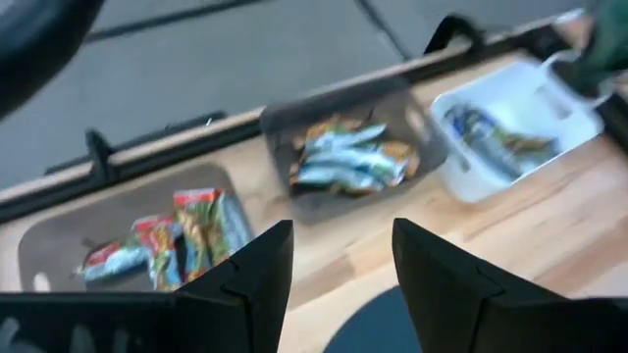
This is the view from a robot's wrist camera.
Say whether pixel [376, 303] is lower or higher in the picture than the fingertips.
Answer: lower
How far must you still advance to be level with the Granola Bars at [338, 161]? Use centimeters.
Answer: ~29.5 centimetres
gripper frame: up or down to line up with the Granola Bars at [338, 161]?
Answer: down
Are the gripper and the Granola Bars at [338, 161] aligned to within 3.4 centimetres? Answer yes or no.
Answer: no
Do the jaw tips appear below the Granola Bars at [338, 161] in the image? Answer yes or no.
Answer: yes
